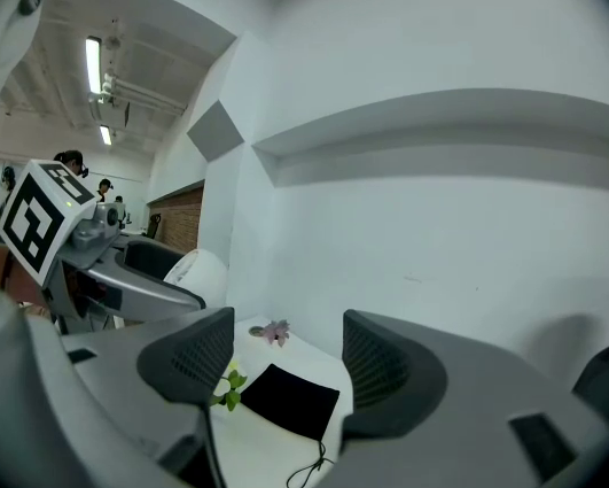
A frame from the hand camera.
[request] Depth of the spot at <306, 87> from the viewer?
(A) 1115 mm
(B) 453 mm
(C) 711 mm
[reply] B
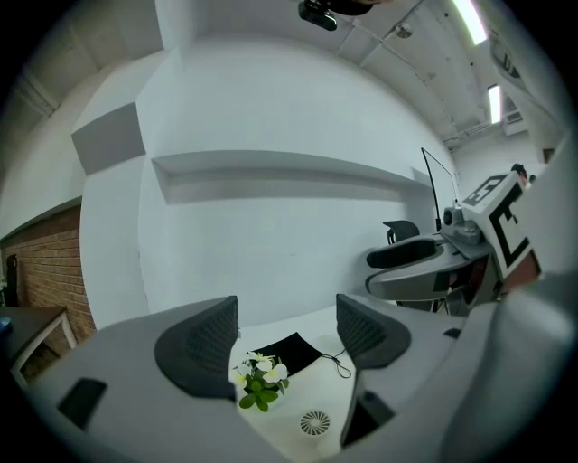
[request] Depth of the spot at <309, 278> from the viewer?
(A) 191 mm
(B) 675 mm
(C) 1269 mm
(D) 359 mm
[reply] B
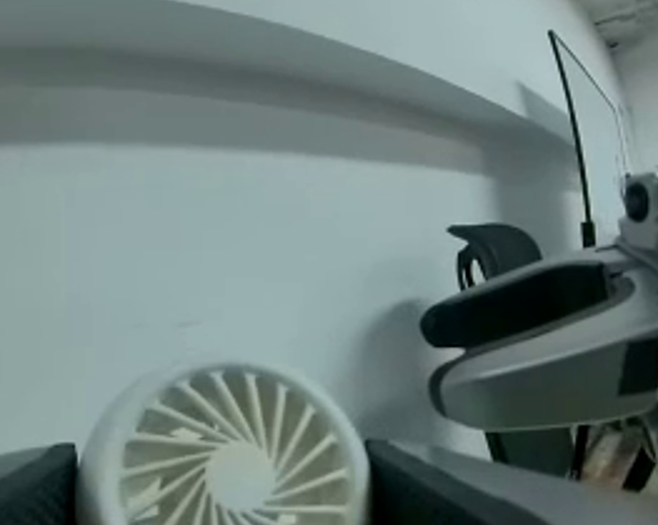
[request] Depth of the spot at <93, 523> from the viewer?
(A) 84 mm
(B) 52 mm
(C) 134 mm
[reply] B
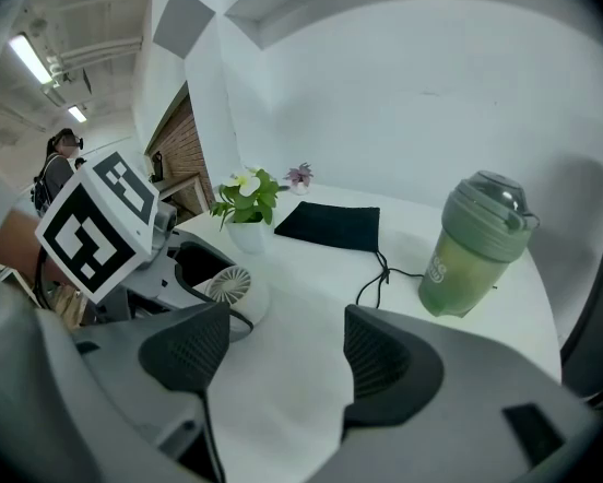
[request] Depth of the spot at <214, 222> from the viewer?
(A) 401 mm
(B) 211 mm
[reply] A
